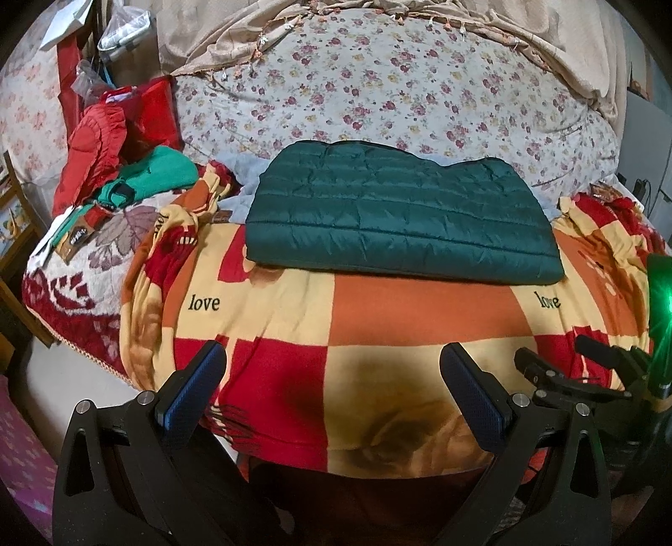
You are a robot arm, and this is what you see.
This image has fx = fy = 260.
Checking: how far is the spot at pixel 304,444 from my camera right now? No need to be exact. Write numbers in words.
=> Twenty-three centimetres
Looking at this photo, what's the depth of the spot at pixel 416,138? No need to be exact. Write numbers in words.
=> Fifty-four centimetres
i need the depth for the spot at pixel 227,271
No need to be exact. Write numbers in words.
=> Thirty-four centimetres
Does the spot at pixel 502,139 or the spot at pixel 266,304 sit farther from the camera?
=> The spot at pixel 502,139
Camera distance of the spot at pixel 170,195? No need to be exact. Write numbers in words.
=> Forty-five centimetres
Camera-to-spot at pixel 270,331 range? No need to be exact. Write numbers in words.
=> Twenty-seven centimetres
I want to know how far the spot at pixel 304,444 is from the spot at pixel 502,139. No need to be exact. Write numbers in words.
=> Seventy-eight centimetres
